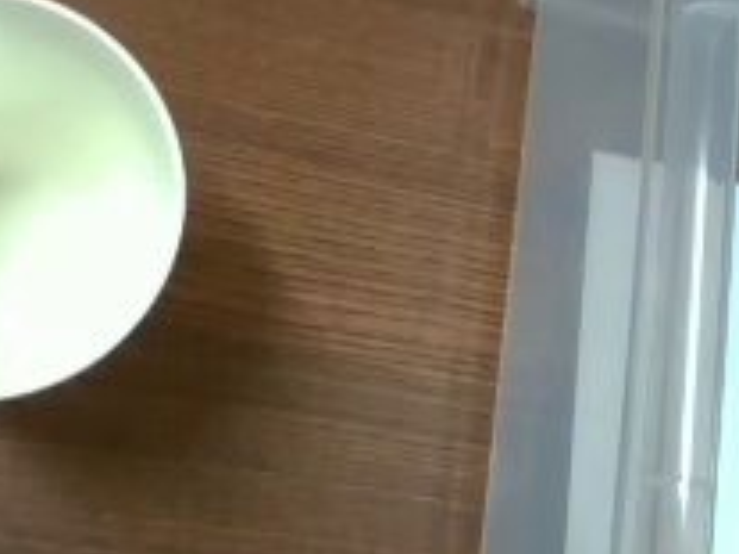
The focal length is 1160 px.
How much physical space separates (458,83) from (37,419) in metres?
0.15

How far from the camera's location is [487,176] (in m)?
0.33

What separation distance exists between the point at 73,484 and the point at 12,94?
0.314ft

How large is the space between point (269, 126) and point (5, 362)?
0.09 meters

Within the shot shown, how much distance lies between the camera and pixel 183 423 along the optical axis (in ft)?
0.96

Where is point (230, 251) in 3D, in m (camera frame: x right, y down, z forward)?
(-0.037, -0.007, 0.306)

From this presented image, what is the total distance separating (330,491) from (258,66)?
0.12 m

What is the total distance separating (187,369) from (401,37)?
11.2 centimetres

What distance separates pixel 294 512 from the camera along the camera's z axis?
0.974ft

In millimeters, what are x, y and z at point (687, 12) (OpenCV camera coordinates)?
(54, -45, 197)

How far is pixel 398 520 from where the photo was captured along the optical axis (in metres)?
0.30

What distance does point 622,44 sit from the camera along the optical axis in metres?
0.23

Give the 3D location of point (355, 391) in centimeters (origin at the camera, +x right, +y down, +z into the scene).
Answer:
(-0.4, 3.0, 30.7)

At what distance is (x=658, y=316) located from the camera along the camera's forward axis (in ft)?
0.62

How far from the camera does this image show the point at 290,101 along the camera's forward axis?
0.32 metres

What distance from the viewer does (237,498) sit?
0.29m

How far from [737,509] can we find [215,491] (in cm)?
14.6

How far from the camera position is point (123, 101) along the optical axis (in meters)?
0.23
